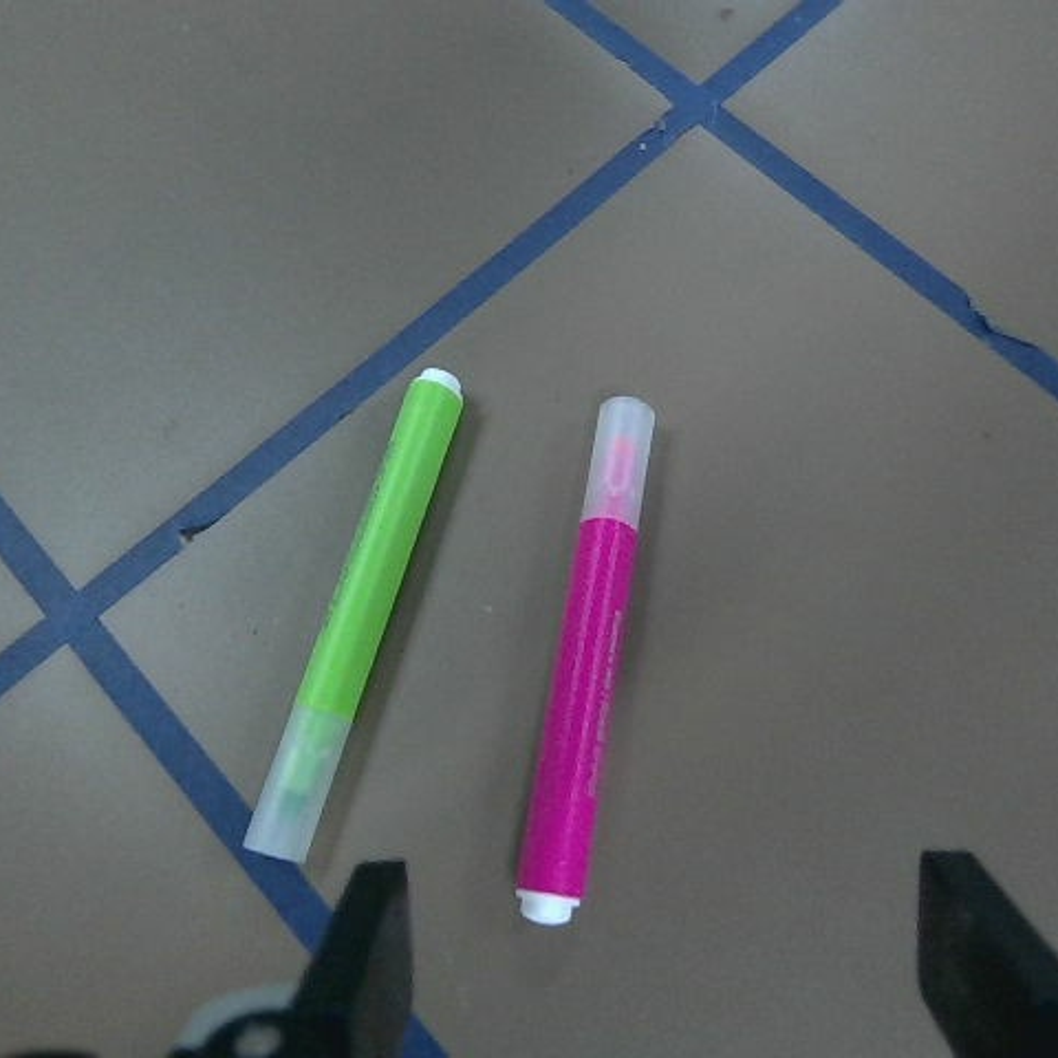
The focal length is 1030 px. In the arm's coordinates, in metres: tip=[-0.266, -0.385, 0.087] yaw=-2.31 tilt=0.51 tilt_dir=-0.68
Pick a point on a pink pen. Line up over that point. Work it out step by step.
Pink pen: at (552, 871)
Spot straight below the gripper: (652, 920)
Offset right in the picture ≈ -0.022 m
Offset up in the picture ≈ 0.011 m
Picture right, in the arm's axes = (cos(yaw), sin(yaw)) = (cos(-2.31), sin(-2.31)) = (-0.674, -0.739)
Picture up, in the arm's axes = (-sin(yaw), cos(yaw)) = (0.739, -0.674)
Move = offset right × picture right + offset up × picture up = -0.022 × (-0.674, -0.739) + 0.011 × (0.739, -0.674) = (0.023, 0.009) m
Goal = tip + move = (-0.266, -0.385) + (0.023, 0.009) = (-0.243, -0.376) m
Length of the move = √(0.023² + 0.009²) = 0.025 m
Lined up before the move (within 0.02 m)? 0.025 ≥ 0.02, so no
